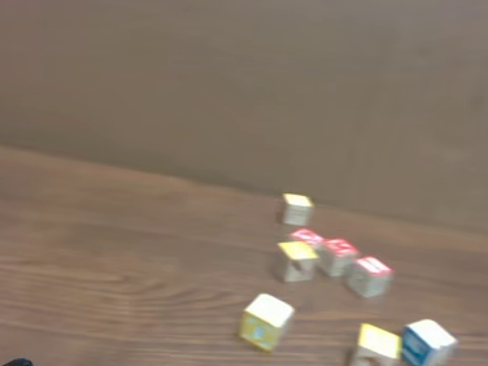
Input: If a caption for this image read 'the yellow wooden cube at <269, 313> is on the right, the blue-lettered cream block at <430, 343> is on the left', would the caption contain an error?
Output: Yes.
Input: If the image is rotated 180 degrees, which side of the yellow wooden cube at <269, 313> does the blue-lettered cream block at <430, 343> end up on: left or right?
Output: Left.
